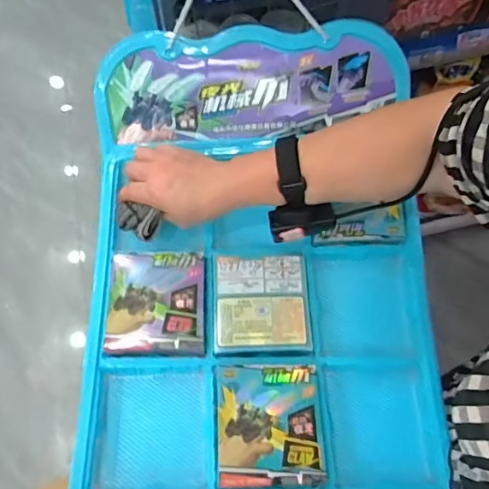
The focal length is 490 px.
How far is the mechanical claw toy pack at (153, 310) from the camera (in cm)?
53.4
